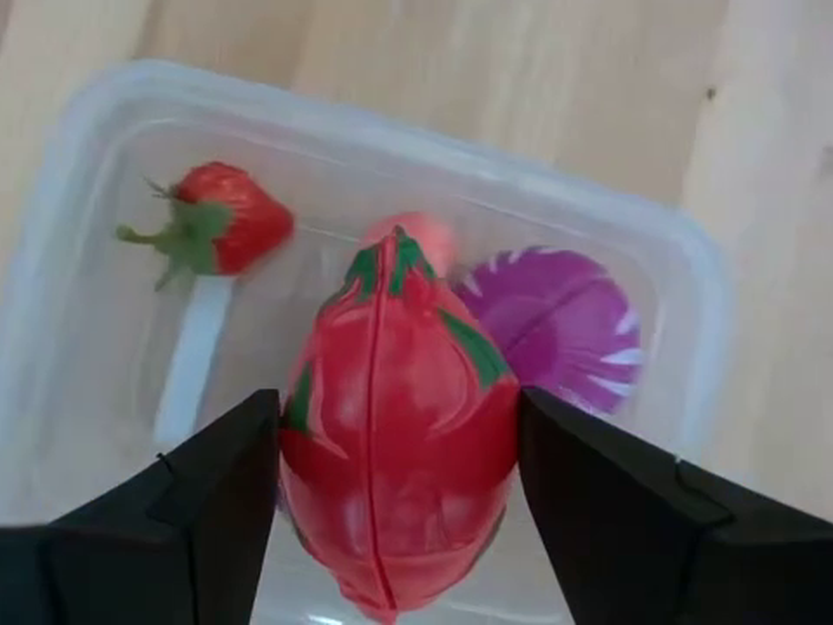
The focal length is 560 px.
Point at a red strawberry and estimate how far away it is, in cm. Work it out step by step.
Location: (229, 223)
Endpoints: (173, 186), (240, 271)
Apparent size = √((240 - 173)² + (271 - 186)²) = 108 px
True size ≈ 3.0 cm
Distance = focal length × true size / apparent size = 560 × 3.0 / 108 = 15.6 cm
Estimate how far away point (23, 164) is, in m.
0.180
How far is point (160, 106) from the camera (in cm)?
13.8
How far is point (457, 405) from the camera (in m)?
0.094
